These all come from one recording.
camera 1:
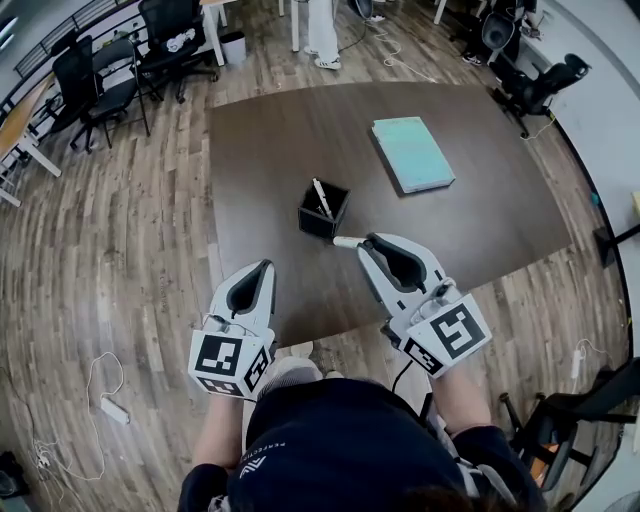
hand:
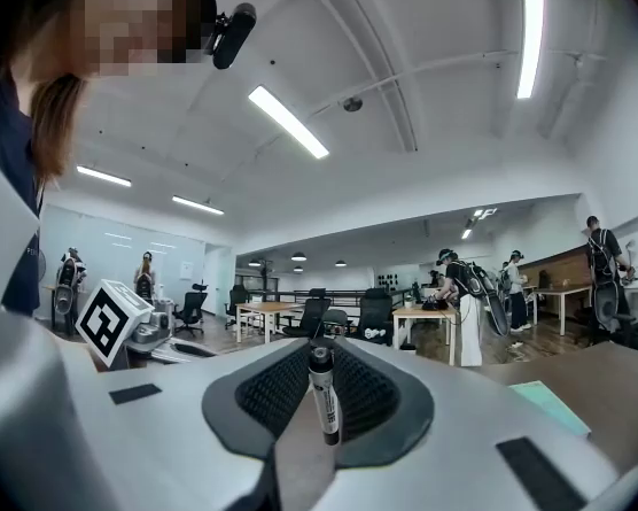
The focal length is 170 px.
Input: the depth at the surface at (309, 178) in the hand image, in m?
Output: 3.80
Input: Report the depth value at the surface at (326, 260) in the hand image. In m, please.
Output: 5.22
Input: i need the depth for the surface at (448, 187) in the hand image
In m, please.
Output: 2.16
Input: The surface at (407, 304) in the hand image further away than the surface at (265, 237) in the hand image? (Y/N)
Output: N.
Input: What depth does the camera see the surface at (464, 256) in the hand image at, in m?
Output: 4.42
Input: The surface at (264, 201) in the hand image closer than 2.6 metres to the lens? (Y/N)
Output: N.
